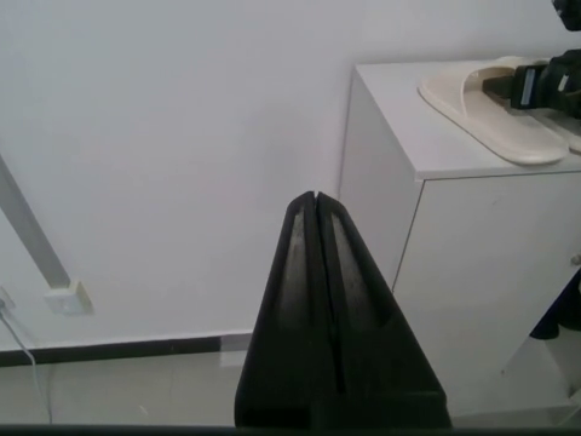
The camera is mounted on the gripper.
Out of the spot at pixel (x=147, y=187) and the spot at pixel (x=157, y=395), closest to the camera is the spot at pixel (x=147, y=187).
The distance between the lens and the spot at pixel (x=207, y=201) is 25 inches.
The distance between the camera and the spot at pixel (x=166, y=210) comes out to 25 inches.
